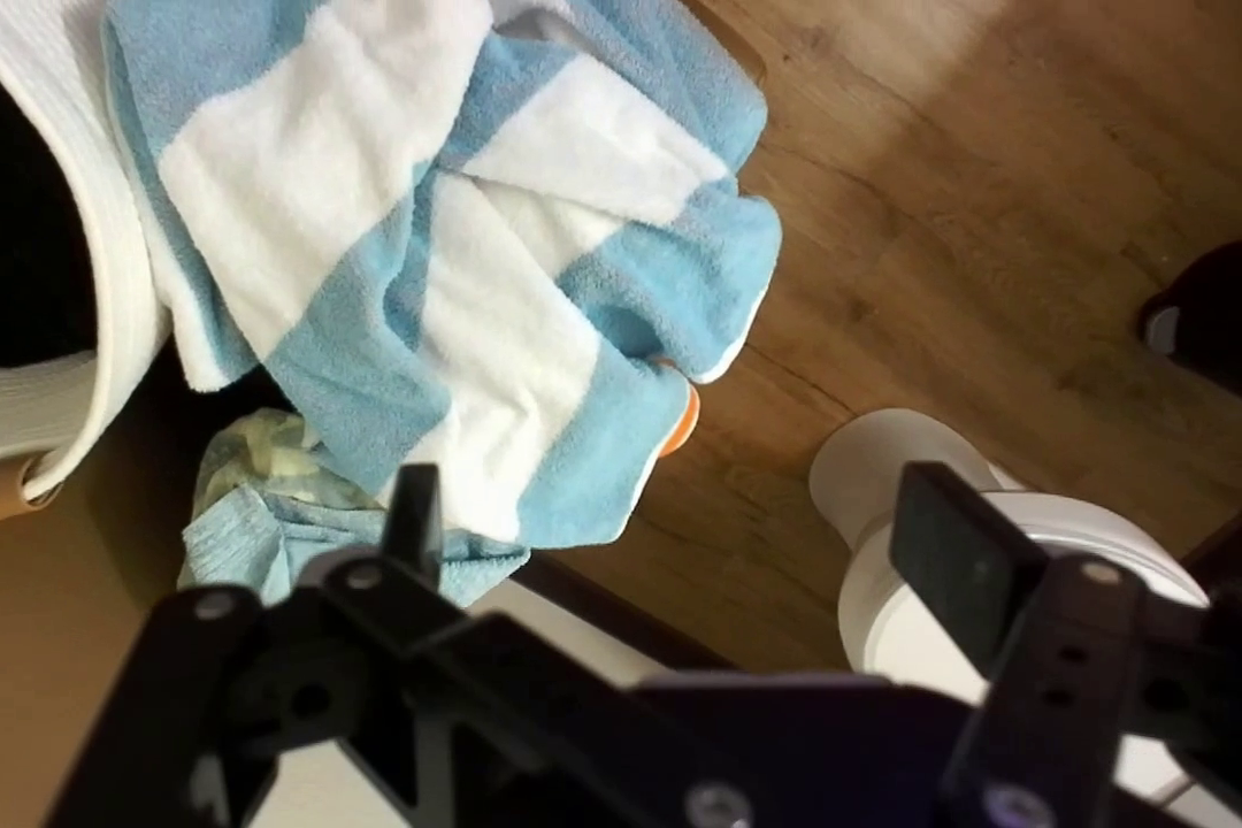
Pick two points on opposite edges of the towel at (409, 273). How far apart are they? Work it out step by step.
Actual size: about 35.5 cm
Opposite edges: (154, 273), (769, 273)
Size in pixels = 769 - 154 = 615 px
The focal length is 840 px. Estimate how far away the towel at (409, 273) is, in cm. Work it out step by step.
Depth = focal length * actual size / size in pixels = 840 * 35.5 / 615 = 48.5 cm
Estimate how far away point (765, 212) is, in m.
0.507
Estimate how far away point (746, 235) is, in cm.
48.1
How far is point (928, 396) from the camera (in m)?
1.324
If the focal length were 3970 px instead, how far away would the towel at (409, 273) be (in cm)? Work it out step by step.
Depth = focal length * actual size / size in pixels = 3970 * 35.5 / 615 = 229.2 cm
